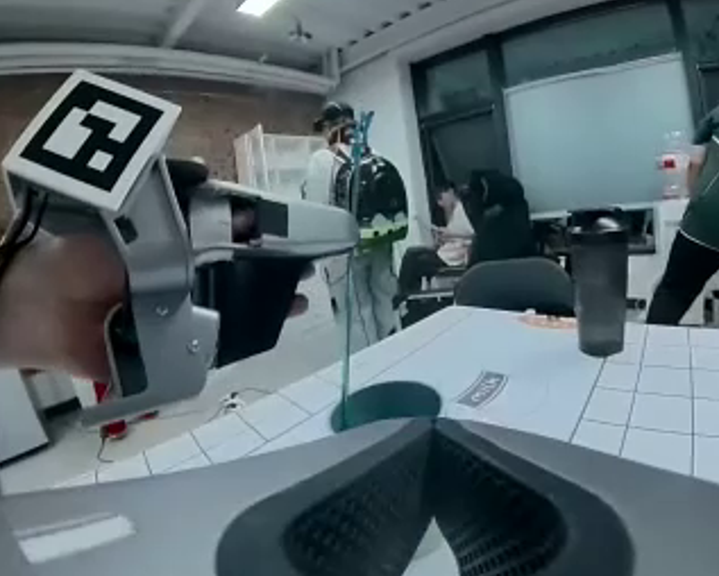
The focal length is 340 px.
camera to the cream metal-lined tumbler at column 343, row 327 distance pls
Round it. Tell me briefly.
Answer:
I can't answer that: there isn't a cream metal-lined tumbler in the photo.
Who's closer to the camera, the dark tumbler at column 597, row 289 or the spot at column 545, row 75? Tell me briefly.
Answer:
Should be the dark tumbler at column 597, row 289.
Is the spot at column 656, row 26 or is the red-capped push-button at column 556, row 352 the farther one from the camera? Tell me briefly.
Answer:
This photo doesn't show any red-capped push-button.
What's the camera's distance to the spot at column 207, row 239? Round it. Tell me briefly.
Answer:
Approximately 0.17 m.
